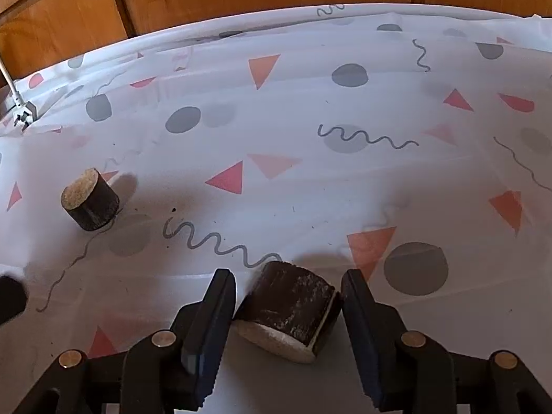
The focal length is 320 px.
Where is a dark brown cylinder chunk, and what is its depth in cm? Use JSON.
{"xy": [288, 309], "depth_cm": 9.9}
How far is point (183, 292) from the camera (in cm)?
14.1
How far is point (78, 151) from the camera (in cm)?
23.5
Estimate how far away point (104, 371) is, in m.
0.064
